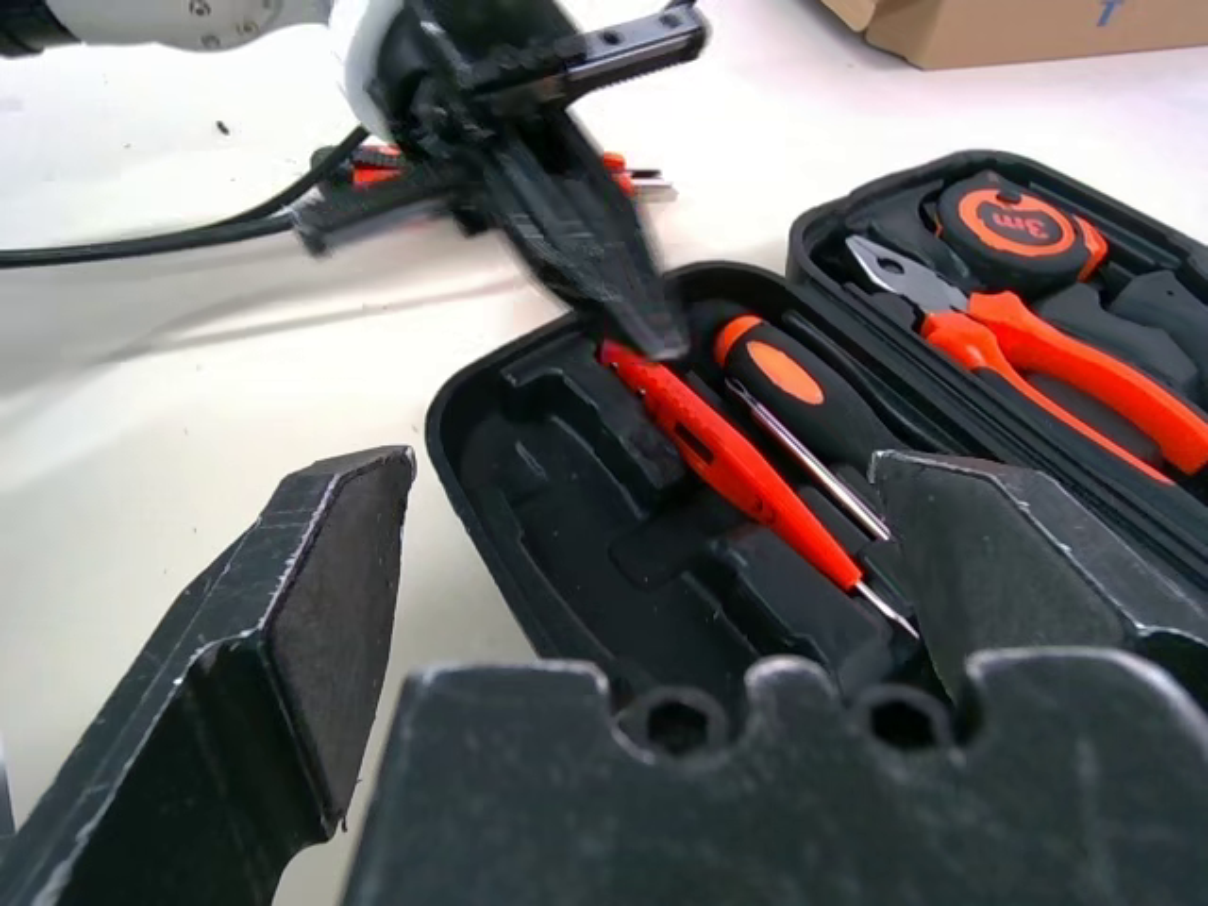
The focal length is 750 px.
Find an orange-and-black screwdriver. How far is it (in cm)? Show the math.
Position in the image: (710, 444)
Endpoints: (601, 346), (916, 633)
Apparent span = sqrt((916 - 601)^2 + (633 - 346)^2) = 426 px
Actual span ≈ 12.3 cm
Depth = focal length * actual span / apparent span = 750 * 12.3 / 426 = 21.7 cm
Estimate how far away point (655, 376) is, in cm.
22.9
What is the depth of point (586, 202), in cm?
19.2
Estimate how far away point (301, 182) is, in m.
0.314
